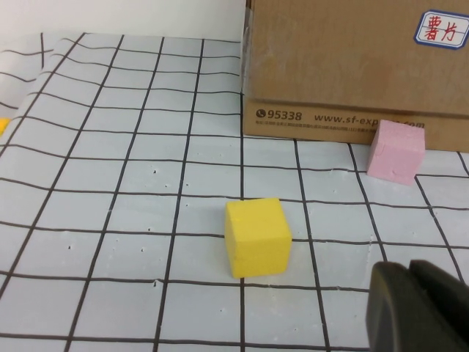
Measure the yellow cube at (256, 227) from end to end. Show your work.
Actual span ≈ 5.2 cm
Edges: (254, 198), (261, 275)
Apparent span = √((261 - 254)² + (275 - 198)²) = 77 px
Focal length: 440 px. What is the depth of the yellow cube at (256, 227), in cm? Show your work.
Distance = focal length · actual span / apparent span = 440 · 5.2 / 77 = 29.7 cm
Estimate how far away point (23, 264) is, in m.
0.302
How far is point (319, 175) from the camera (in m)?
0.386
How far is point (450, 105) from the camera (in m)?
0.376
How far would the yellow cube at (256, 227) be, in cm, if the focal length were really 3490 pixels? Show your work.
Distance = focal length · actual span / apparent span = 3490 · 5.2 / 77 = 235.7 cm
